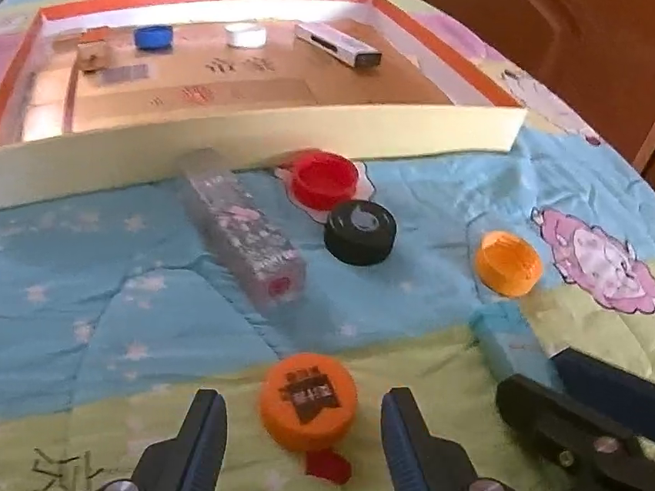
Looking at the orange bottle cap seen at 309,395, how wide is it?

approx. 1.2 inches

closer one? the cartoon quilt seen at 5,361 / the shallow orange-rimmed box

the cartoon quilt

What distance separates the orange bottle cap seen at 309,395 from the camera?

approx. 5.5 inches

